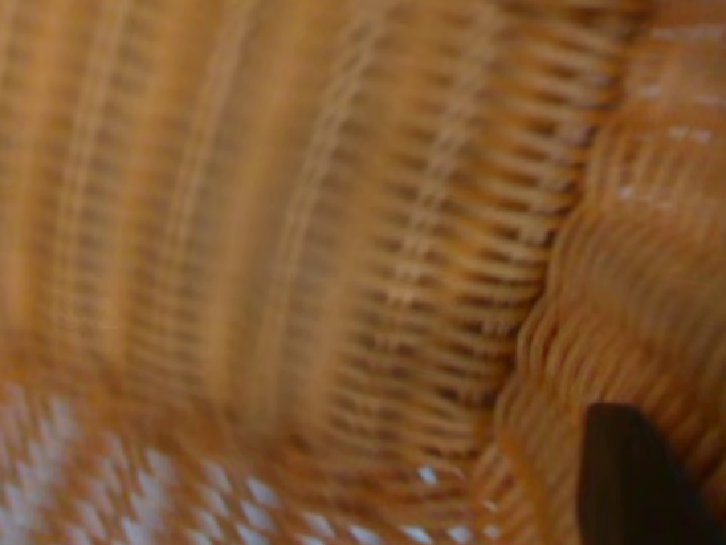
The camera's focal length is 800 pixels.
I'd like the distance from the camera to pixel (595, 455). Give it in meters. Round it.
0.11 meters
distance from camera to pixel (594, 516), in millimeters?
113 millimeters
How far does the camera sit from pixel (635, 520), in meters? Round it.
0.09 meters
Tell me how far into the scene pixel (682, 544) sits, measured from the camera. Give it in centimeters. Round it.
9 centimeters
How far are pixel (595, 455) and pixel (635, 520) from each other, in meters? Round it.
0.02 meters
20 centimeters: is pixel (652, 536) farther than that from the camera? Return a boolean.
false
